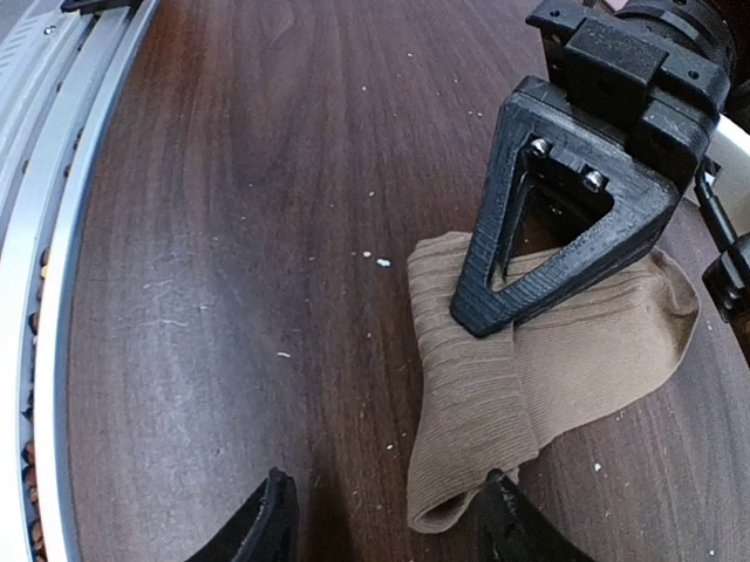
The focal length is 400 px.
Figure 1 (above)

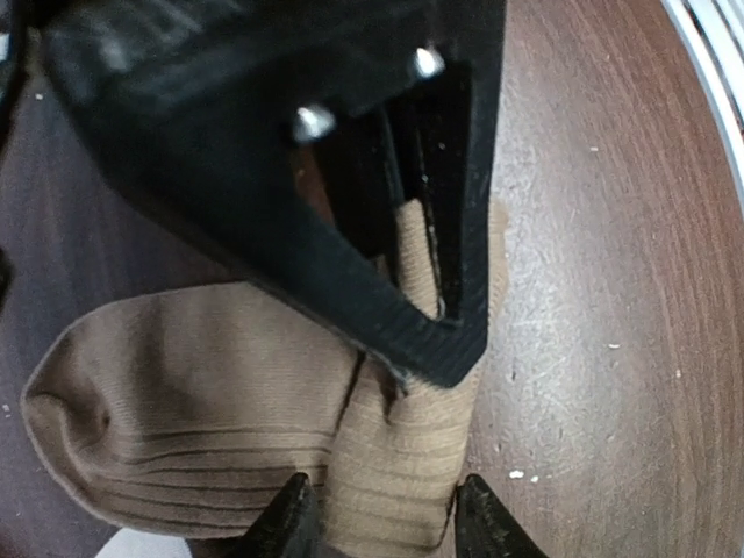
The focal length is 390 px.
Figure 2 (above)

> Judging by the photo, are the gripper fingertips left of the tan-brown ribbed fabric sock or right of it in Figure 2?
Right.
